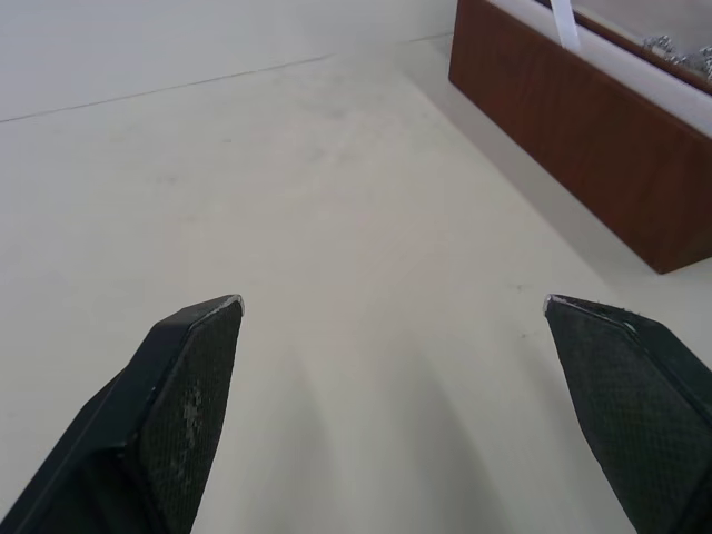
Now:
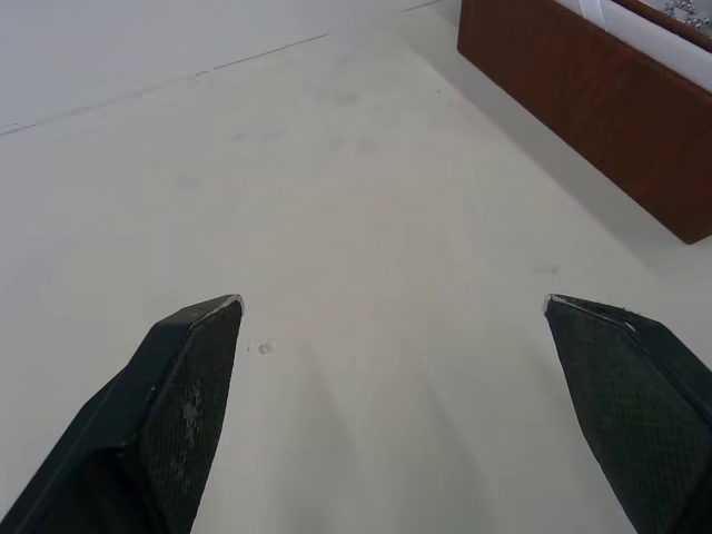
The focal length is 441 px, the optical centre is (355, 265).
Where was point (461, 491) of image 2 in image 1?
[395, 508]
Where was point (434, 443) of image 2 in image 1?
[374, 455]
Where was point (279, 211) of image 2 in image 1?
[252, 215]
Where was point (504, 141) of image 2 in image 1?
[484, 165]
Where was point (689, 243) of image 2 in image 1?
[661, 273]
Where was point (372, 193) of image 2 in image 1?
[346, 204]
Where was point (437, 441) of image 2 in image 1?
[378, 453]
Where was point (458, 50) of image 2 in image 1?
[450, 80]
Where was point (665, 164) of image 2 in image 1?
[638, 191]
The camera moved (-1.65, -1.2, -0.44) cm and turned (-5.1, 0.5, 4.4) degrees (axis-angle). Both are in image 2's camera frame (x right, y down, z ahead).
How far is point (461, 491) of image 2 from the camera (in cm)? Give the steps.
Same point in image 1: (395, 508)
Lens distortion: small
Corrected for the turn = (395, 508) rotated by (5.1, -0.5, -4.4) degrees = (406, 456)
Parallax in x = 406 - 461 = -55 px
Pixels from centre = 406 - 355 = 51 px
Depth = (focal length × move right - pixels from centre × move ahead) / parallax = (441 × (-1.65) - 51 × (-0.44)) / (-55) = (-727.65 - (-22.44)) / (-55) = -705.21 / (-55) = 12.8 cm
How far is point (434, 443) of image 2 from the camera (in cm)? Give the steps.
Same point in image 1: (374, 455)
Lens distortion: small
Corrected for the turn = (374, 455) rotated by (5.1, -0.5, -4.4) degrees = (382, 408)
Parallax in x = 382 - 434 = -52 px
Pixels from centre = 382 - 355 = 27 px
Depth = (focal length × move right - pixels from centre × move ahead) / parallax = (441 × (-1.65) - 27 × (-0.44)) / (-52) = (-727.65 - (-11.88)) / (-52) = -715.77 / (-52) = 13.8 cm
